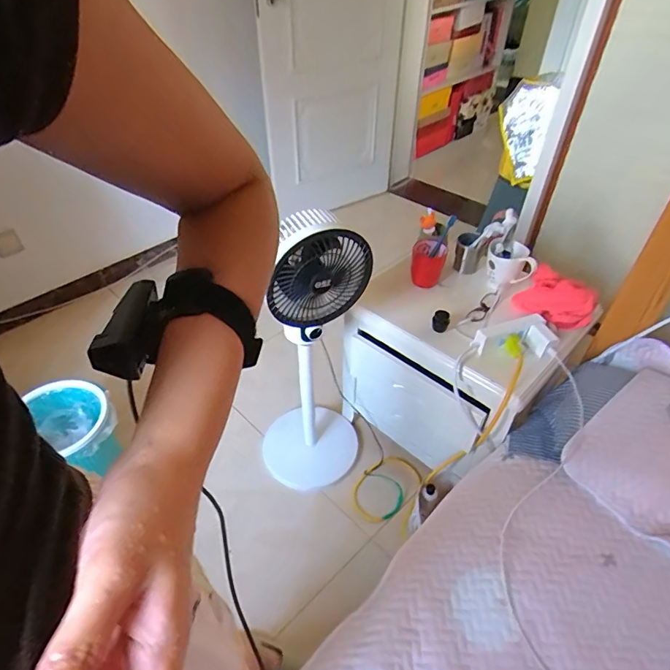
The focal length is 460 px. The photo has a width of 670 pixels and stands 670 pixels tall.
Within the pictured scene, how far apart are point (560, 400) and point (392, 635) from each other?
0.576 m

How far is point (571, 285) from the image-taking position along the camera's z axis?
100.9cm

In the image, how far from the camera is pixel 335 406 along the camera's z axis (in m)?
1.407

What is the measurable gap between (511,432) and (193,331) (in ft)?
2.870

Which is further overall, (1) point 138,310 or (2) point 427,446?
(2) point 427,446

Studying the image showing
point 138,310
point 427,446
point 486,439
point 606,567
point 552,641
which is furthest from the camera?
point 427,446

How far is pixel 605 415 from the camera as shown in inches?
34.78

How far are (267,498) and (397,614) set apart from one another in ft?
1.885

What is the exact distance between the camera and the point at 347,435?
135.8 centimetres

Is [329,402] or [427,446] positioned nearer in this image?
[427,446]

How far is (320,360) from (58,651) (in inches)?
48.24

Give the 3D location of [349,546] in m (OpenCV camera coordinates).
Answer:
(0.035, 0.533, 1.125)

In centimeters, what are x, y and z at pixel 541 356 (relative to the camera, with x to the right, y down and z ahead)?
(41.5, 4.6, 94.1)

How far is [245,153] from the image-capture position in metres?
0.321

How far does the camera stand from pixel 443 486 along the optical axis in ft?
3.727

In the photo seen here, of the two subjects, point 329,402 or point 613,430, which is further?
point 329,402

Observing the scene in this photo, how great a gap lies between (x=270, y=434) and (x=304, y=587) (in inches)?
17.33

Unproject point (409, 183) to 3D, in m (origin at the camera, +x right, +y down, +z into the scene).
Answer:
(0.368, -0.756, 2.330)

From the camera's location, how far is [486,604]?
0.723 m

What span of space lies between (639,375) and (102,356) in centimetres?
100.6

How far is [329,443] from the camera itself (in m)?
1.337

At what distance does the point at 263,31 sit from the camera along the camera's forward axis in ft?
5.720

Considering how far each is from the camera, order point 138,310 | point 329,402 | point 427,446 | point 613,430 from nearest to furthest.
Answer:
point 138,310 < point 613,430 < point 427,446 < point 329,402
